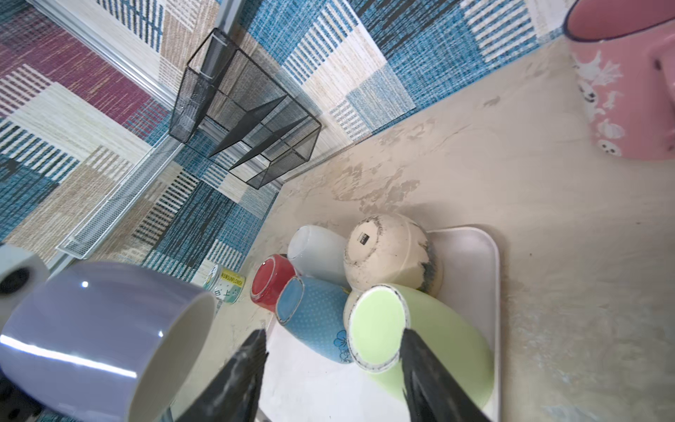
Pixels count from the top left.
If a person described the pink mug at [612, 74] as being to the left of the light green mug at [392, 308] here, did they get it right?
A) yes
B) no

B

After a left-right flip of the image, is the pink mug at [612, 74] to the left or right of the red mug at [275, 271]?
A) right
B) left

B

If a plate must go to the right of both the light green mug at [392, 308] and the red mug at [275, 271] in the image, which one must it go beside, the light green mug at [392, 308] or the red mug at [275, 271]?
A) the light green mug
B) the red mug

A

